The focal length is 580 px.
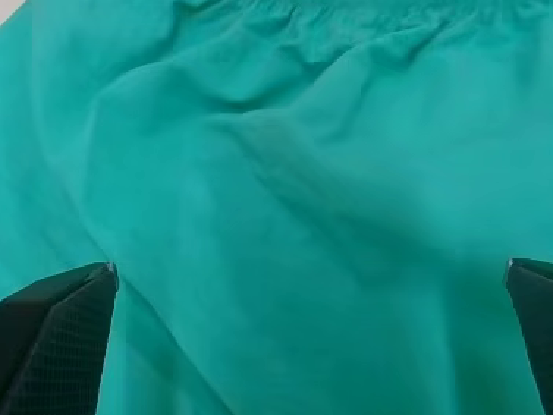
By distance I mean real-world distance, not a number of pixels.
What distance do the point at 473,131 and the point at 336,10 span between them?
54mm

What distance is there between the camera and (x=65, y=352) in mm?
79

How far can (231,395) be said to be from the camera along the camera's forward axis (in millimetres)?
127

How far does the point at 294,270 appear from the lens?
134mm

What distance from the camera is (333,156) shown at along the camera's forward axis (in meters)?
0.138

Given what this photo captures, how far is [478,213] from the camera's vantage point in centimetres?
12.5

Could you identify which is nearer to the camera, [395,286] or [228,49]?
[395,286]

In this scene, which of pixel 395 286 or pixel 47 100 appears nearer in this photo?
pixel 395 286

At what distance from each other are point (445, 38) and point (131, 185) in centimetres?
8.9

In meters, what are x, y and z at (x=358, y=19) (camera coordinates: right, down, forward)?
(0.022, -0.051, 0.161)

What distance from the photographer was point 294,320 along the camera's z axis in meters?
0.130

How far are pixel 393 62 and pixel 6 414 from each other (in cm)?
12.0

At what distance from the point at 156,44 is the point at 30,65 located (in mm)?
40

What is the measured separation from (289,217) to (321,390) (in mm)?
41

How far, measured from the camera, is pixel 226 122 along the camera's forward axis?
0.501 feet

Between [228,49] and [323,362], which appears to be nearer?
[323,362]

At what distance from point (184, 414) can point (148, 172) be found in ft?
0.203

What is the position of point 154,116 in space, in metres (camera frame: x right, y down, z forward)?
(-0.033, -0.025, 0.157)

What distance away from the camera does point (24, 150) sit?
0.166 metres

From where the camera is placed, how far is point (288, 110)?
14.7 cm

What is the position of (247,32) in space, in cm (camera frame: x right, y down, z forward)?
(-0.8, -4.9, 16.5)
